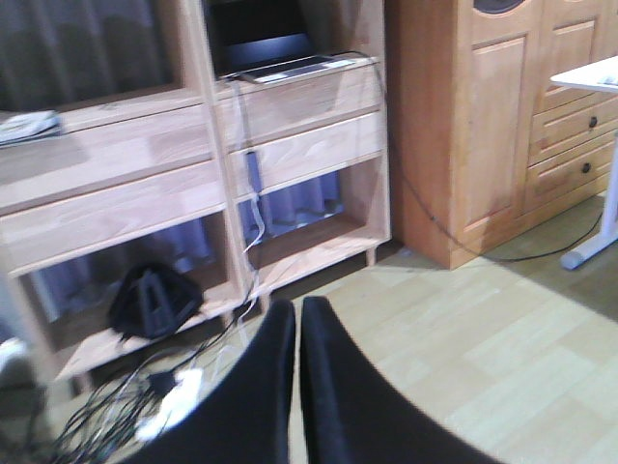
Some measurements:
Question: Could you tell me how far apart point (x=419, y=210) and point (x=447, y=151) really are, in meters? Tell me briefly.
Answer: The segment joining point (x=419, y=210) and point (x=447, y=151) has a length of 0.29 m.

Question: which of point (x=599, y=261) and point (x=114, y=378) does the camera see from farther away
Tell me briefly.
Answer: As for point (x=599, y=261) and point (x=114, y=378), the farther away is point (x=599, y=261).

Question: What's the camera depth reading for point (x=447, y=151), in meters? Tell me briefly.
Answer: From the lens, point (x=447, y=151) is about 1.57 m away.

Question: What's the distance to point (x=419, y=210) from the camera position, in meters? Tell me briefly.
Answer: The distance from the camera to point (x=419, y=210) is 1.79 m.

